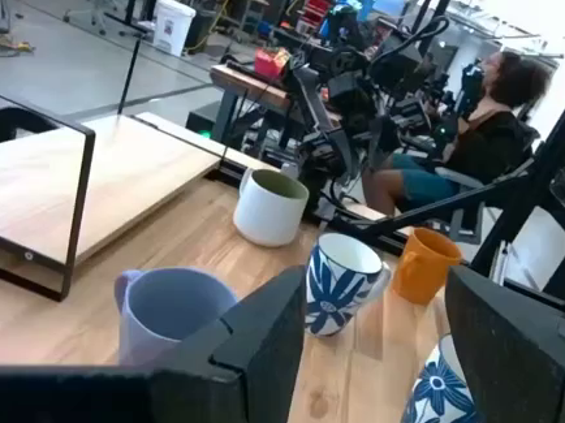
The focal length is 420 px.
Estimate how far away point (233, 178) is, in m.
0.785
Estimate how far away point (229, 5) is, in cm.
491.6
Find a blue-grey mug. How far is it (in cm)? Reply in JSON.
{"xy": [172, 300], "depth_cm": 36.7}
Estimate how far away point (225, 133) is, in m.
1.968
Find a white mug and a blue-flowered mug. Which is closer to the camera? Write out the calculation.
White mug: pixel (264, 208), depth ≈ 62.1 cm
Blue-flowered mug: pixel (348, 273), depth ≈ 43.8 cm
Depths: 43.8 < 62.1
Answer: blue-flowered mug
